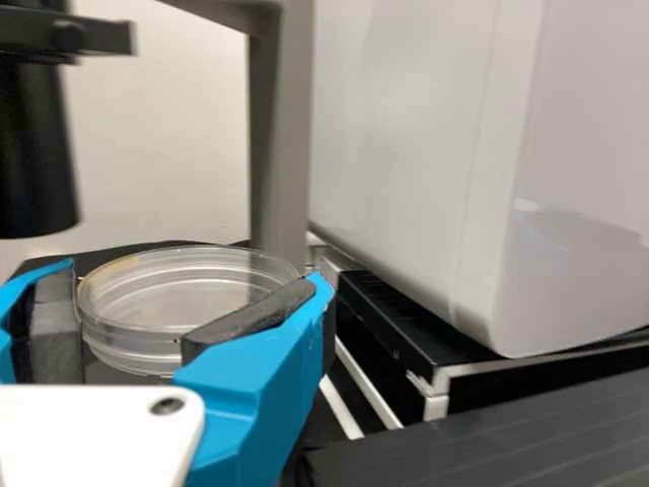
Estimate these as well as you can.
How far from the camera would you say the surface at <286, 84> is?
25.2cm.
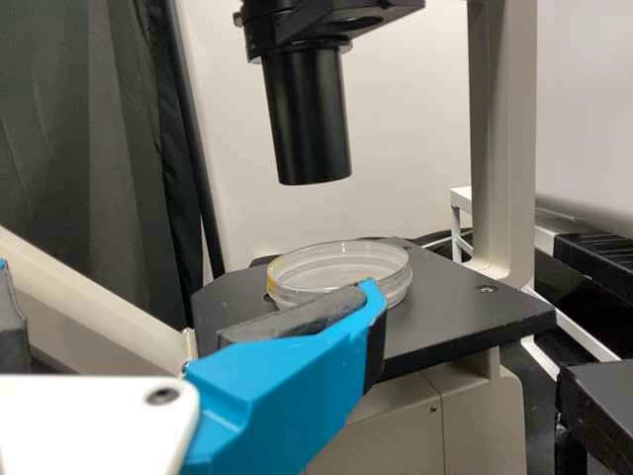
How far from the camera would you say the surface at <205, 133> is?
105.6cm.
